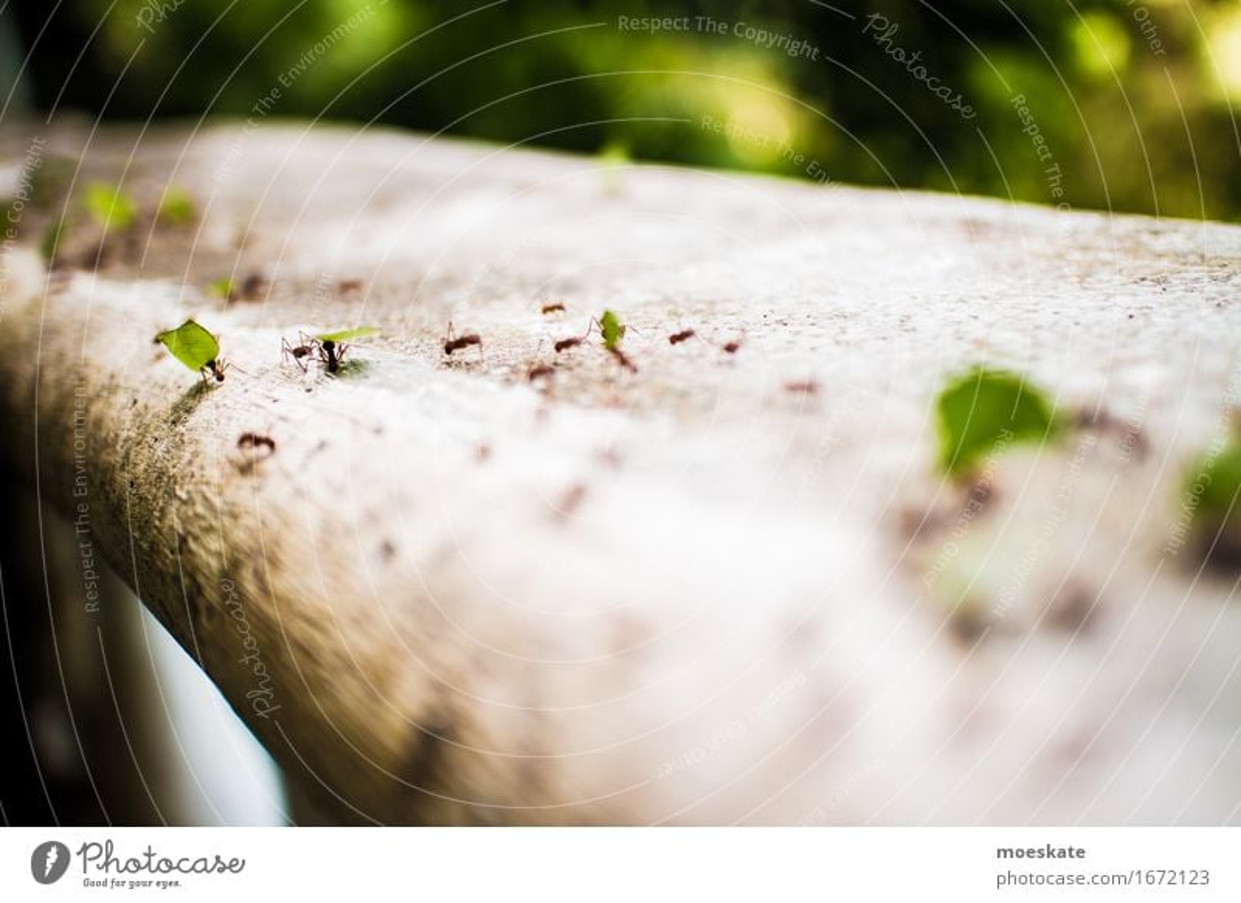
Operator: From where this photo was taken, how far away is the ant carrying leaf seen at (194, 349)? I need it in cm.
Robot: ~21.6 centimeters
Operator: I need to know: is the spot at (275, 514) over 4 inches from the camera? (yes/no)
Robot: Yes
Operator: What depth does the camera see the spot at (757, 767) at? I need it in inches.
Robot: ~6.6 inches
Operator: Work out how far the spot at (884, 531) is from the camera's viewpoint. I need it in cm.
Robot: ~17.0 centimeters
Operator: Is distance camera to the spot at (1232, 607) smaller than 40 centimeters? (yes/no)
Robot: Yes
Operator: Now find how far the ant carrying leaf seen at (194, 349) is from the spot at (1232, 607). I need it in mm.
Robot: ~196 millimeters
